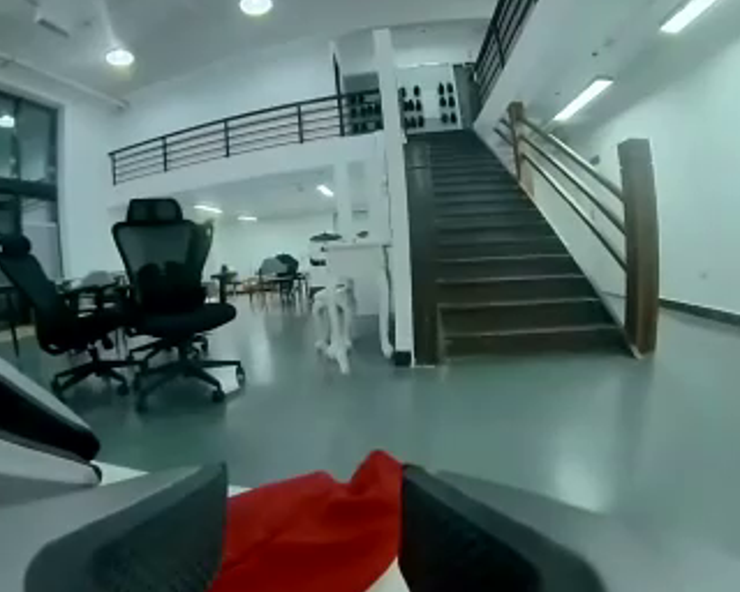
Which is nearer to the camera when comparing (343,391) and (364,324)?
(343,391)

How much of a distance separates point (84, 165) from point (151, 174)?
1.37 metres

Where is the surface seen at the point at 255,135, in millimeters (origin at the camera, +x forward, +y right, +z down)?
(5662, -1989, -2906)

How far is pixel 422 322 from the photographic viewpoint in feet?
6.57

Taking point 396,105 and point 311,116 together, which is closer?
point 396,105

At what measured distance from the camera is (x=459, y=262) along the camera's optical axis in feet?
9.08

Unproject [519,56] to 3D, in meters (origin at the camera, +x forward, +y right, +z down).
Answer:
(3.172, 1.634, -2.481)

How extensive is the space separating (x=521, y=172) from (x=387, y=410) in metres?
3.35

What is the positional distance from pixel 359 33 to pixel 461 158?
3.33 metres

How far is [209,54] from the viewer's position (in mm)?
5163

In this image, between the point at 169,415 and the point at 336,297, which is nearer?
the point at 169,415

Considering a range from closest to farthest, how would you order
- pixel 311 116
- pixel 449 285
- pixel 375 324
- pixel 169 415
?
1. pixel 169 415
2. pixel 449 285
3. pixel 375 324
4. pixel 311 116

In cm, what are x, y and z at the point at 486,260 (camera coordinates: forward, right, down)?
(274.5, 93.1, -28.2)

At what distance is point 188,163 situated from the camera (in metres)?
5.67

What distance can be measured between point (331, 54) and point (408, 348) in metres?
6.00

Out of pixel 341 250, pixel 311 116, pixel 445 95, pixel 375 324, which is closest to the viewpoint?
pixel 341 250

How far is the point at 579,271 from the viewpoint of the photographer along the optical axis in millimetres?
2546

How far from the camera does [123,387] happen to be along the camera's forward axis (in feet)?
5.33

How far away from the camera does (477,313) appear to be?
7.561 feet

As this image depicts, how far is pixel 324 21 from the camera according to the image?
5.17m

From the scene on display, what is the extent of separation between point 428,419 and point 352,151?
5.17 meters

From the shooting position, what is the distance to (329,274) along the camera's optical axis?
2.22 meters

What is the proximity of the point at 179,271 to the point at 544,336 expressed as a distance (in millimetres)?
2262
